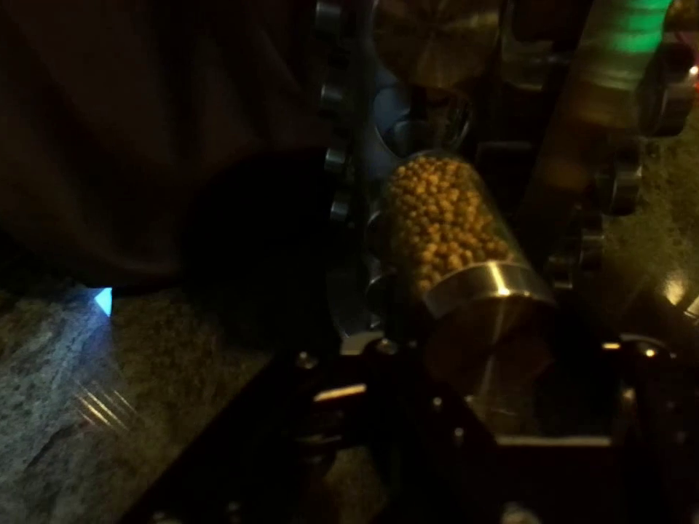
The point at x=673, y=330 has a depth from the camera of 44.0 cm.
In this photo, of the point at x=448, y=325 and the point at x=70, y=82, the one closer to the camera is the point at x=448, y=325.
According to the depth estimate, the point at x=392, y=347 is 12.4 cm from the camera.
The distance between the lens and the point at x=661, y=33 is 21.4 cm.
